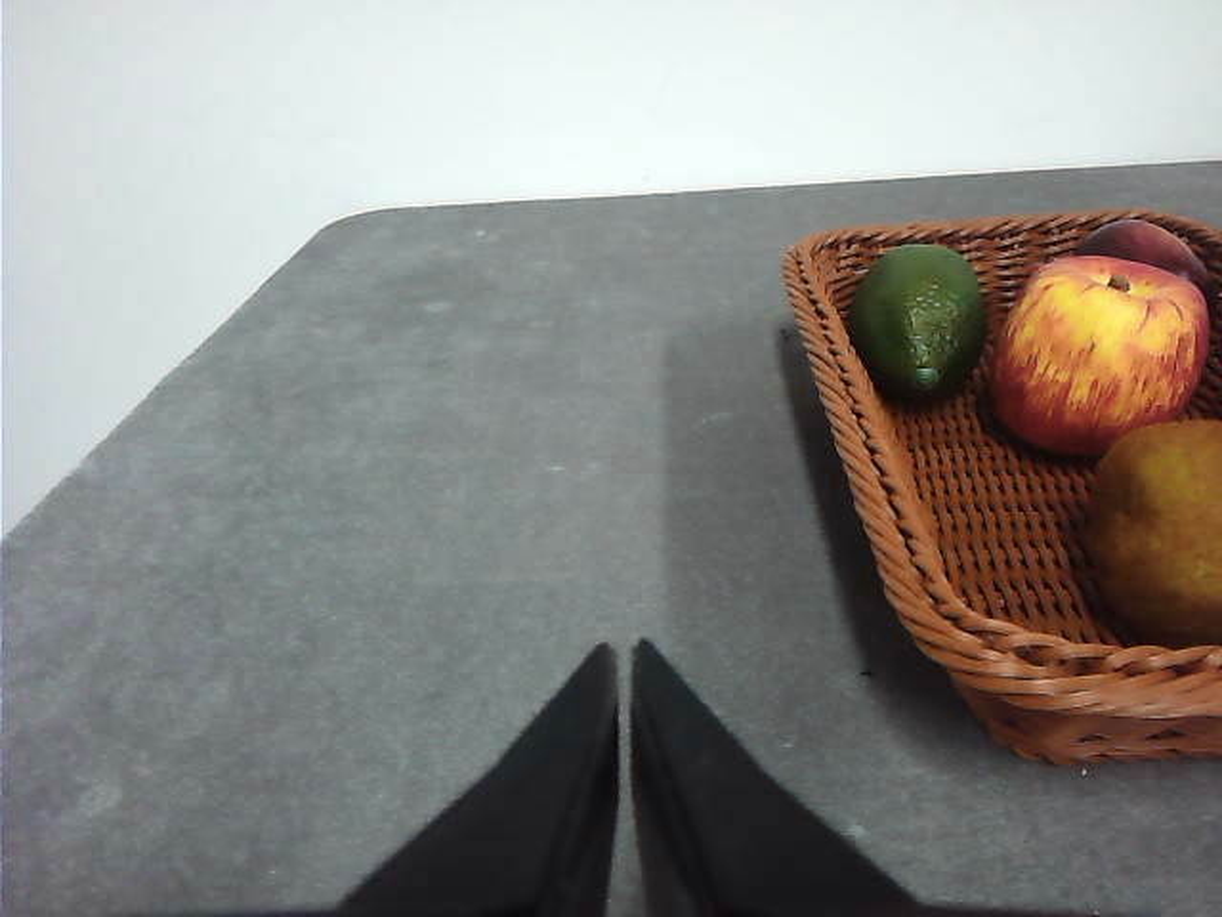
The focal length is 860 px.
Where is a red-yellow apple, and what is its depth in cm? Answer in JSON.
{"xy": [1100, 352], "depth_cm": 29.9}
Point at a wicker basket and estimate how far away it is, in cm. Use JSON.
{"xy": [969, 514], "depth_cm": 31.3}
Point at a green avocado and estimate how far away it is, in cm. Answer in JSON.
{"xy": [919, 323], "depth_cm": 35.0}
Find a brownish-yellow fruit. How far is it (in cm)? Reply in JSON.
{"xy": [1156, 505], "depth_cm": 24.0}
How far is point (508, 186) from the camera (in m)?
0.704
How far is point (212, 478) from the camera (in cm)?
38.8
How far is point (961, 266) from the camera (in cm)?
37.0
